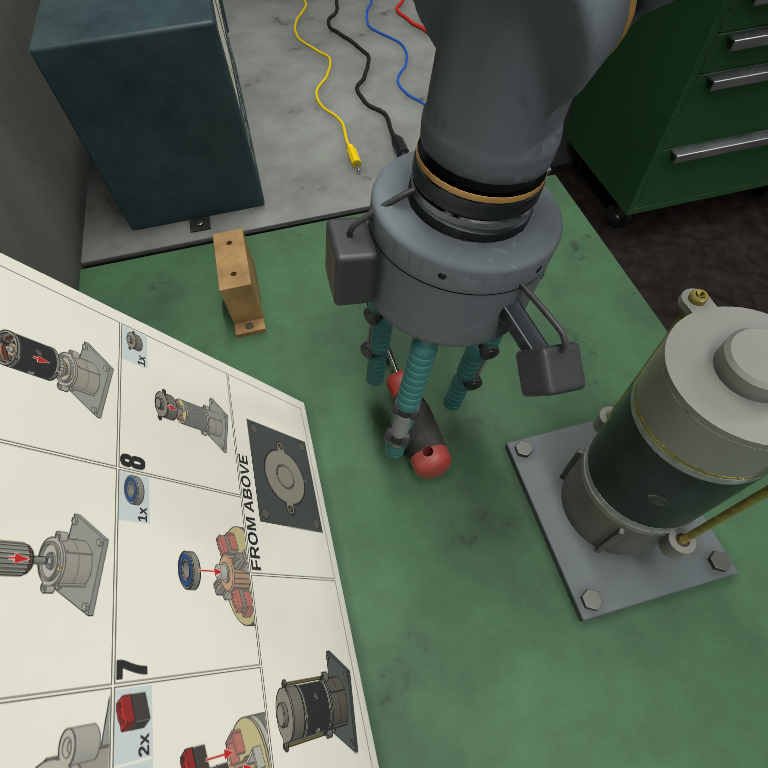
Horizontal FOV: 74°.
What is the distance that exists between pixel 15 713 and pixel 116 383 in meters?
0.162

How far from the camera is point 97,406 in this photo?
0.271m

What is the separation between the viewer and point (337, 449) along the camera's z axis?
1.457 ft

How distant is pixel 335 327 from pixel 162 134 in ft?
0.872

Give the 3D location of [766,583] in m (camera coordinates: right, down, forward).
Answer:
(0.283, 0.148, 0.376)

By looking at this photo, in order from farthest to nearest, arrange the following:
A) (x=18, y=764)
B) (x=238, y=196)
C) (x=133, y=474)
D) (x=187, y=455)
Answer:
1. (x=238, y=196)
2. (x=187, y=455)
3. (x=133, y=474)
4. (x=18, y=764)

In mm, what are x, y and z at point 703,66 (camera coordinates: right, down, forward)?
(799, -794, 1267)

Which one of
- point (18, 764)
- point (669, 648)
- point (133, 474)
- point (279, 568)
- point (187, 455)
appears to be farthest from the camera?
point (669, 648)

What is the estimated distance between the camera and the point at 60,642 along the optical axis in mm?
203

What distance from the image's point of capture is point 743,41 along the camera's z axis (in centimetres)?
119.9

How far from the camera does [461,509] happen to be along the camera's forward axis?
1.353ft

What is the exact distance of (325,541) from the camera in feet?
1.275

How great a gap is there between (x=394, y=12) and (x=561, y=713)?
40.52 inches

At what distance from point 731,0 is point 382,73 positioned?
0.953 m

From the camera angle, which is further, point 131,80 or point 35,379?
point 131,80

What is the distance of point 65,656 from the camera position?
0.662ft

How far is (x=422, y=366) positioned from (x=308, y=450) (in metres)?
0.174

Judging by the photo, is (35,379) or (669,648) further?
(669,648)

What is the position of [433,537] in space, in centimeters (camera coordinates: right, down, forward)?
(3.9, 12.2, 40.1)

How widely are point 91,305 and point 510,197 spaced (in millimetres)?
246

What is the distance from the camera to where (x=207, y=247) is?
585mm

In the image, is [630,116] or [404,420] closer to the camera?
[404,420]

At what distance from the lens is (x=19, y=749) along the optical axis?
17.6 cm
